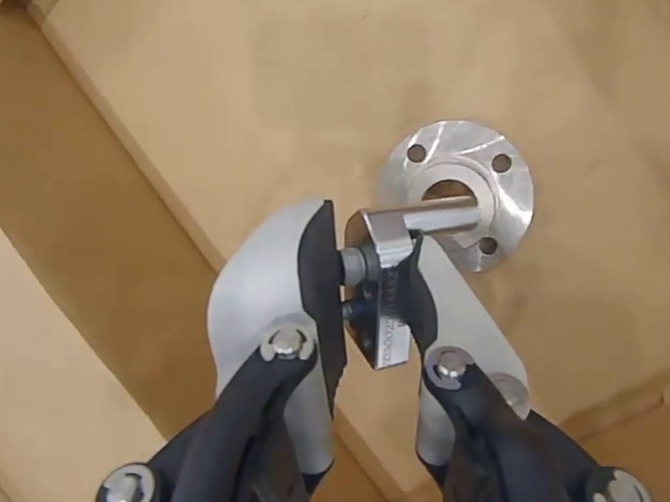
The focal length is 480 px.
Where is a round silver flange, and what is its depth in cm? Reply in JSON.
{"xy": [449, 154], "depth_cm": 16.9}
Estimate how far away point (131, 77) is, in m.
0.195
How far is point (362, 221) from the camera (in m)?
0.132
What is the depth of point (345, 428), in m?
0.211
